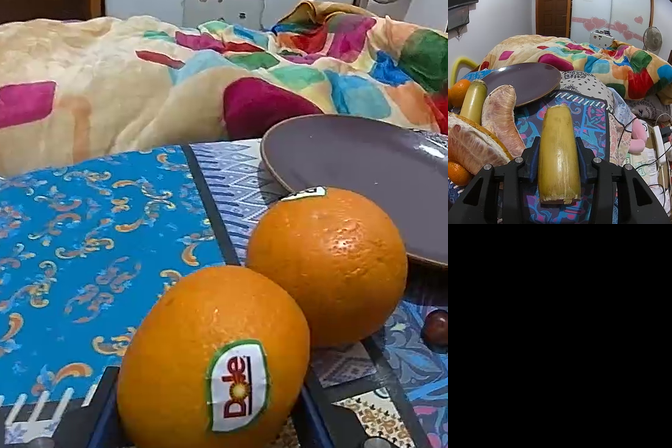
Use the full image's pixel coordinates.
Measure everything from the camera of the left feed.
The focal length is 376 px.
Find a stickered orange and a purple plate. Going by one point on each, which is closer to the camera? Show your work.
Stickered orange: at (213, 368), depth ~ 8.5 cm
Purple plate: at (380, 173), depth ~ 25.6 cm
Compare the depths: 8.5 < 25.6
Closer: stickered orange
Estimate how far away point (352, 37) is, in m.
0.723
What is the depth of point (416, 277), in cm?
18.3
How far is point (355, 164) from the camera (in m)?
0.260
